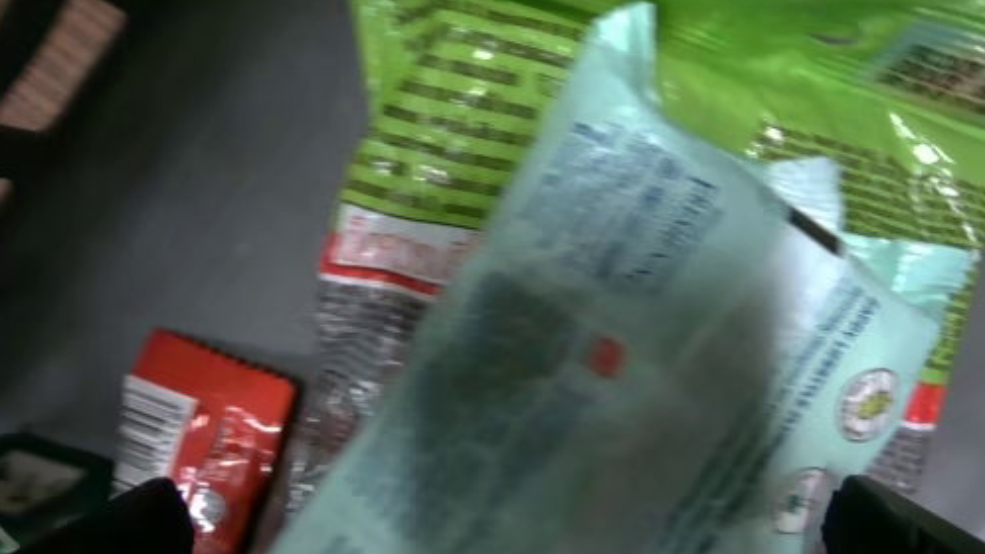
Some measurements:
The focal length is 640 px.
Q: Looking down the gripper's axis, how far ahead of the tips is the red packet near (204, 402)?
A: 3.9 cm
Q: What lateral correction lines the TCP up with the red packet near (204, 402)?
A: 6.4 cm to the left
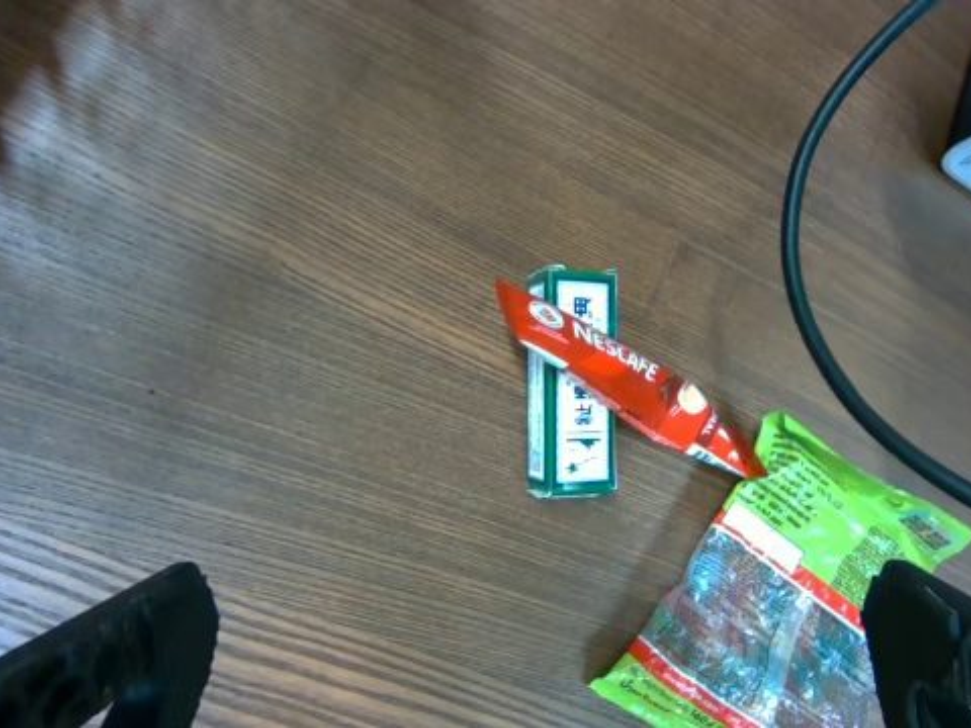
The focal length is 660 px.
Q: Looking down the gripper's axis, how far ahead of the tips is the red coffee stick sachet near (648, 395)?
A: 17.8 cm
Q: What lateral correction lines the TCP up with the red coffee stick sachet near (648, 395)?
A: 4.5 cm to the right
